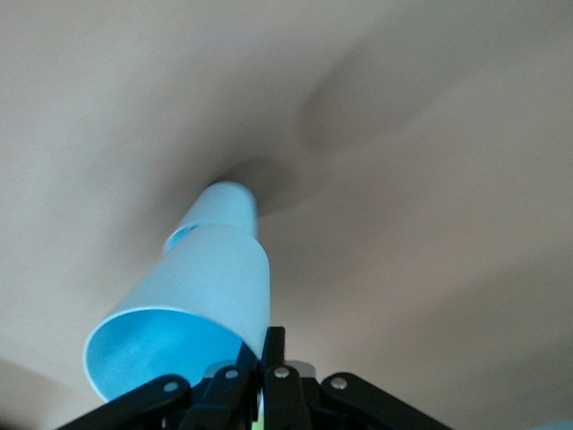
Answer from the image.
1. How far back from the lens is the held blue cup (metres)?
The camera is 0.129 m from the held blue cup.
